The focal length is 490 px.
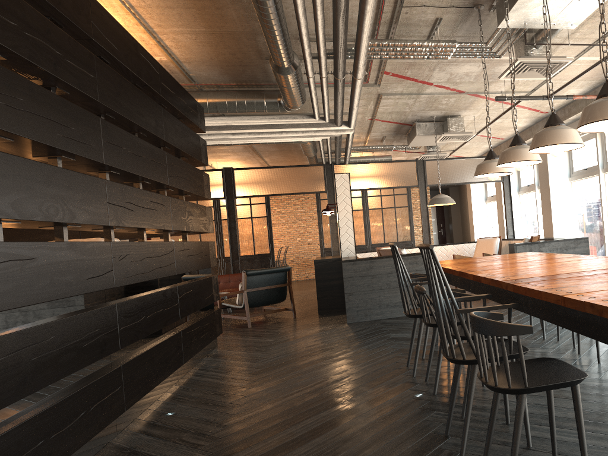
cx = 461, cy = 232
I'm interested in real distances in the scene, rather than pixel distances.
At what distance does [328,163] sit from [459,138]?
3.25 metres

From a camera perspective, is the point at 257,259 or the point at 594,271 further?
the point at 257,259

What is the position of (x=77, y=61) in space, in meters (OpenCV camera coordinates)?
(-2.20, -0.99, 2.84)

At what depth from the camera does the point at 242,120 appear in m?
6.36

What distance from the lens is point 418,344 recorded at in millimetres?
3782

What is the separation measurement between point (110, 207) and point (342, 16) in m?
2.00

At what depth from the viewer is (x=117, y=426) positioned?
3.07m

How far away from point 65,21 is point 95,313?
1.66 metres

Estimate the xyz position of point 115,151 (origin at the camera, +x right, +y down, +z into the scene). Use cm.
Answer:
(-227, -54, 324)

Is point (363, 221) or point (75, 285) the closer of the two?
point (75, 285)

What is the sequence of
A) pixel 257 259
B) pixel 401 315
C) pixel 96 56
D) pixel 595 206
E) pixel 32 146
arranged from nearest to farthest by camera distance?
pixel 32 146, pixel 96 56, pixel 401 315, pixel 595 206, pixel 257 259

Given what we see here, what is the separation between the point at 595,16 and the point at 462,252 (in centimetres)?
614

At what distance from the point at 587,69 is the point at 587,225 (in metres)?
4.11

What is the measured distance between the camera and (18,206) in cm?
220

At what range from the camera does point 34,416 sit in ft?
7.17

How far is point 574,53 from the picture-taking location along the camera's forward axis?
236 inches

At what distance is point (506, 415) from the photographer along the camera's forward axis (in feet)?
8.88

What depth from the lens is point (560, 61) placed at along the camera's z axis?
5.22 m

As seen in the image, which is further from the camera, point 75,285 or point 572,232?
point 572,232

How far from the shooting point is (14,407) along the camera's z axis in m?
2.14

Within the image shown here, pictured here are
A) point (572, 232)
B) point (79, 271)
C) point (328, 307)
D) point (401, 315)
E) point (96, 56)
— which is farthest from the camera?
point (572, 232)

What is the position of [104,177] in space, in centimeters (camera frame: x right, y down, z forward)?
(-242, -38, 335)

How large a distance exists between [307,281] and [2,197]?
40.4 ft
